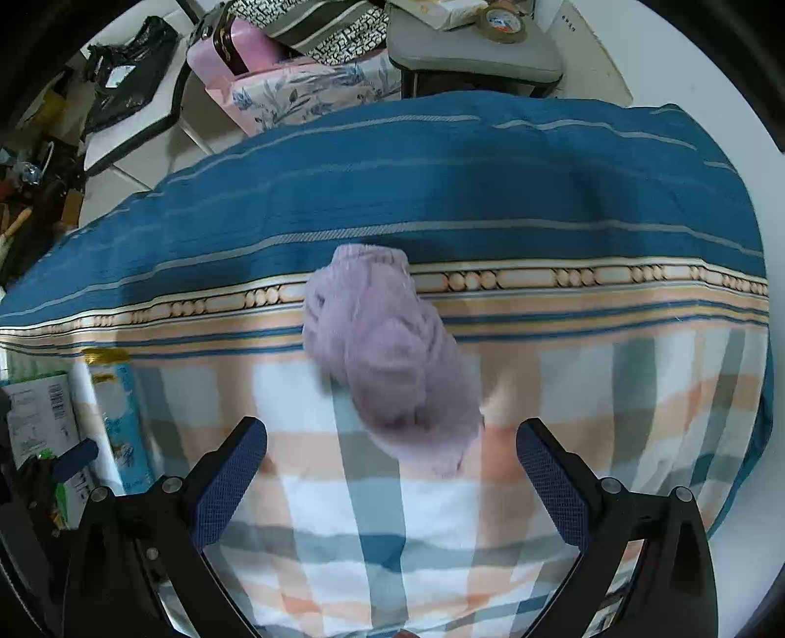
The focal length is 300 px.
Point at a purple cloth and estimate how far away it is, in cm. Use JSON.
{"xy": [382, 342], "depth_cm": 10.0}
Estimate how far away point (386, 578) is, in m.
0.150
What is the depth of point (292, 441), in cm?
14.7
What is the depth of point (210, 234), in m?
0.141
